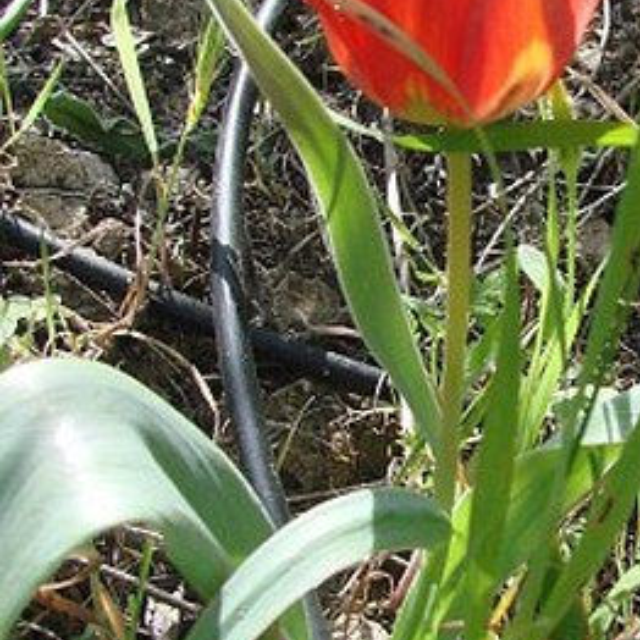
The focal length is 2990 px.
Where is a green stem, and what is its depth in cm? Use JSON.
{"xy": [455, 323], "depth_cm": 55.0}
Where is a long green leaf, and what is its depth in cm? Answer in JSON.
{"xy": [326, 181], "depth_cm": 54.4}
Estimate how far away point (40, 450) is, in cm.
49.4
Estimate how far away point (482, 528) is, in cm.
52.8
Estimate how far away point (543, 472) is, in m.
0.542
